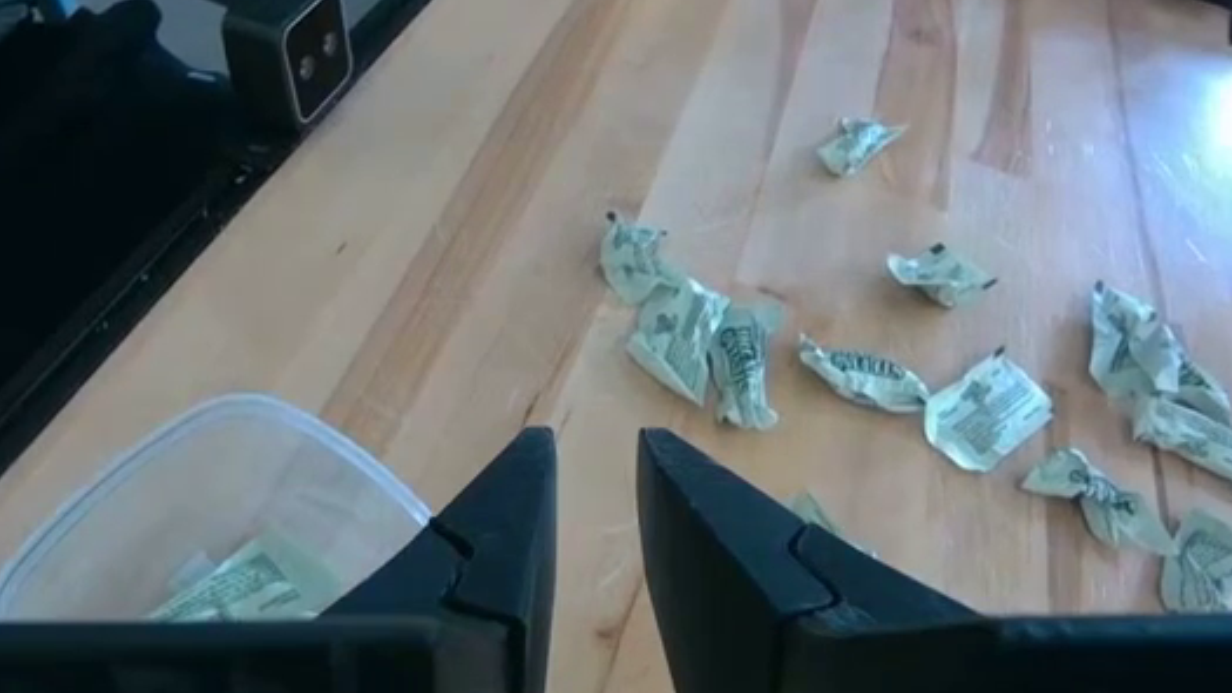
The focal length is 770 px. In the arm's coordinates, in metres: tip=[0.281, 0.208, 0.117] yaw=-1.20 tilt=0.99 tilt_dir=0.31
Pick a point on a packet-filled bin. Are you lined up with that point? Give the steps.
Packet-filled bin: at (245, 517)
Going straight down, the gripper lands at: (535, 676)
Error right in the picture ≈ -0.086 m
Error up in the picture ≈ 0.040 m
Picture right, in the arm's axes = (cos(yaw), sin(yaw)) = (cos(-1.20), sin(-1.20)) = (0.362, -0.932)
Picture up, in the arm's axes = (-sin(yaw), cos(yaw)) = (0.932, 0.362)
Move = error right × picture right + error up × picture up = -0.086 × (0.362, -0.932) + 0.040 × (0.932, 0.362) = (0.006, 0.095) m
Target = tip + move = (0.281, 0.208) + (0.006, 0.095) = (0.287, 0.303) m
Distance to move = √(0.006² + 0.095²) = 0.095 m
Lined up (within 0.02 m)? 0.095 ≥ 0.02, so no
